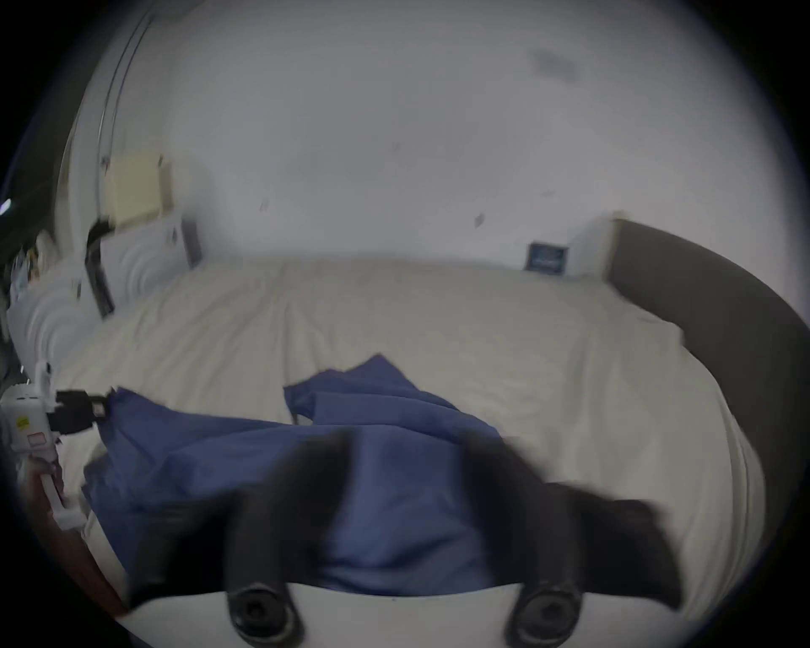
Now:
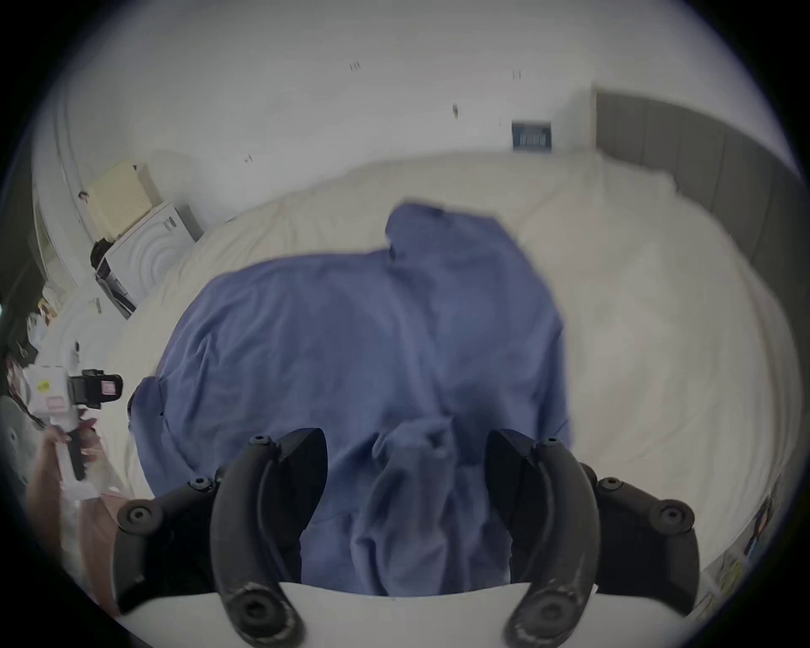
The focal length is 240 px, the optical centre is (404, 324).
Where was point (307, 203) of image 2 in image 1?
[308, 286]
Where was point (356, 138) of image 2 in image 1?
[376, 220]
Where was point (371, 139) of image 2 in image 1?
[391, 226]
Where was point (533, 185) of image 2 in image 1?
[549, 346]
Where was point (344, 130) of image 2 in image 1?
[367, 207]
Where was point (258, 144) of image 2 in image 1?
[279, 190]
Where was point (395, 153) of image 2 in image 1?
[411, 247]
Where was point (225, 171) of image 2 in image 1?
[240, 204]
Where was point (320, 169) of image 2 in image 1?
[332, 241]
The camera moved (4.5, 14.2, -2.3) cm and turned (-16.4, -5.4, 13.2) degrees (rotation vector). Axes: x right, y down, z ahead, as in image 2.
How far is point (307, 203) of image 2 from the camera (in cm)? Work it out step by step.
Match in image 1: (308, 286)
Lens distortion: too large to triangulate
Estimated depth ≈ 63.5 cm
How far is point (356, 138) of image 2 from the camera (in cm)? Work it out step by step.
Match in image 1: (376, 220)
Lens distortion: too large to triangulate
Estimated depth ≈ 79.1 cm
